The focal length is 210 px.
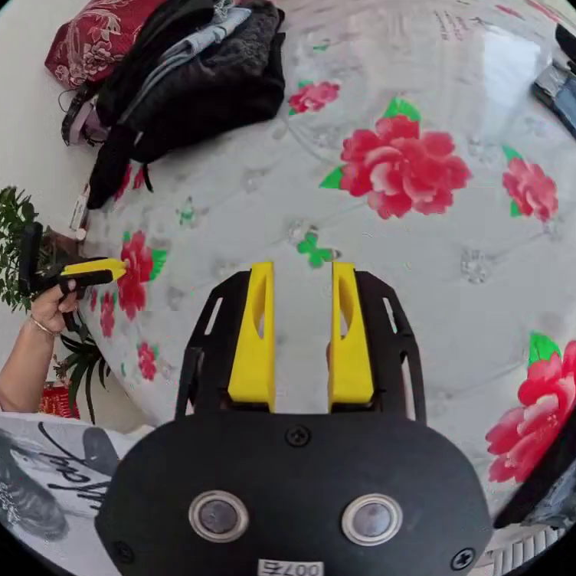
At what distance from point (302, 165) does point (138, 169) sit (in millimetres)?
653

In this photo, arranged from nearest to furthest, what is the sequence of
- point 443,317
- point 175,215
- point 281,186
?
point 443,317 < point 281,186 < point 175,215

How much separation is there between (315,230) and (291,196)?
70 mm

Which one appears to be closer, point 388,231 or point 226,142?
point 388,231

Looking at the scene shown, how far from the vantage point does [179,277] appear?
1.330 ft

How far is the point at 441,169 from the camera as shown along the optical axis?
0.21 metres

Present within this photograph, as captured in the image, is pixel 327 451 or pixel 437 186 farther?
pixel 437 186

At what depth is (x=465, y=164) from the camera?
193 millimetres

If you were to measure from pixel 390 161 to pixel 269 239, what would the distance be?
208 millimetres

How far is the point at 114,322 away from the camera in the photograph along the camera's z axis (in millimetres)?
562

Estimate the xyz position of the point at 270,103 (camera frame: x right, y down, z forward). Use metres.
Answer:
(-0.033, -0.339, 0.308)

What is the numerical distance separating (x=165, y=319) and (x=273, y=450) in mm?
460

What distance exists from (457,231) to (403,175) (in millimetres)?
100

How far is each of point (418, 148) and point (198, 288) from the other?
0.42 metres

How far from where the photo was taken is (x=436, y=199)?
0.703 ft

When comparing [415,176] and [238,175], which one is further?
[238,175]

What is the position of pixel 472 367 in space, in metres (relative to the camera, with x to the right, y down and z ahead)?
(0.215, 0.097, 0.188)

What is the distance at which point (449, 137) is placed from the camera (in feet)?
0.66

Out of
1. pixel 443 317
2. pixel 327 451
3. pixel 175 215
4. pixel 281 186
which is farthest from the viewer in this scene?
pixel 175 215

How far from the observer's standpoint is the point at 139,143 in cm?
38.1

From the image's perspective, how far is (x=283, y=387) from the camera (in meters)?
0.29

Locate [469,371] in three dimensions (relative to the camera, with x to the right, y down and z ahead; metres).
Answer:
(0.211, 0.102, 0.190)

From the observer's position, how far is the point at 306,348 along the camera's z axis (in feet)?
0.92
